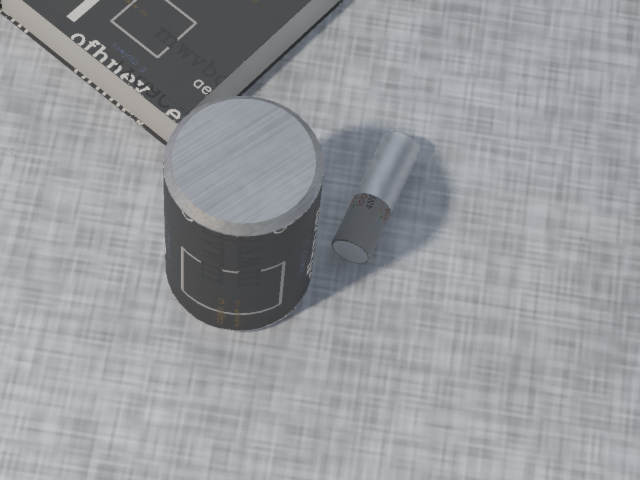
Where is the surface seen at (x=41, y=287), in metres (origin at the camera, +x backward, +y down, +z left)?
(-0.979, 0.024, 0.140)

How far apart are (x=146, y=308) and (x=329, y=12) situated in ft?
0.668

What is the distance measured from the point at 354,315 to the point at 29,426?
0.560ft

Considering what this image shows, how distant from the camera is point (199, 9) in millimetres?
1023

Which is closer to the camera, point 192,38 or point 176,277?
point 176,277

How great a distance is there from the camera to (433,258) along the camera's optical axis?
3.279 ft

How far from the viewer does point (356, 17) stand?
1.066 m

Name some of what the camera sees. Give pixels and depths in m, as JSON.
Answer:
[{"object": "battery", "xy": [375, 197], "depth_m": 0.990}]

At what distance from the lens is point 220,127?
0.900 metres

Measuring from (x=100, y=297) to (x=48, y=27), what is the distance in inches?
5.98

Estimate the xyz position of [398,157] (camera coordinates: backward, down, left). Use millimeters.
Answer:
(-1002, -42, -40)

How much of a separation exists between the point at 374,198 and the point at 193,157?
13.1cm

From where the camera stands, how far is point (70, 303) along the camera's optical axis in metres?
0.975

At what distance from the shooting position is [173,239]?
922 millimetres

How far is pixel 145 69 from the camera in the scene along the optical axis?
1.003m

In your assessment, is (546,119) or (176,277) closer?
(176,277)

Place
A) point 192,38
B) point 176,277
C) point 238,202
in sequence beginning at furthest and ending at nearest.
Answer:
point 192,38 > point 176,277 > point 238,202

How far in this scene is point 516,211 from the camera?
39.97 inches
